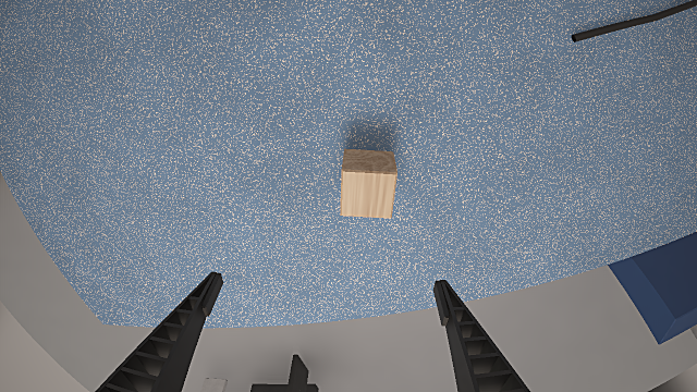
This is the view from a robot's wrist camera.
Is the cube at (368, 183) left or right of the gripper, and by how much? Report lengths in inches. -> right by 0.9
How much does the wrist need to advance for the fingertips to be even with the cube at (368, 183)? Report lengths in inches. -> 4.5
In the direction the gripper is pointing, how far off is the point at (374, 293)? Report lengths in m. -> 0.159
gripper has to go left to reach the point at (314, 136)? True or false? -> True.
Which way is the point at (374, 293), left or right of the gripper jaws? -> right
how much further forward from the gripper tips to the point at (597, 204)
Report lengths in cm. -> 15.0
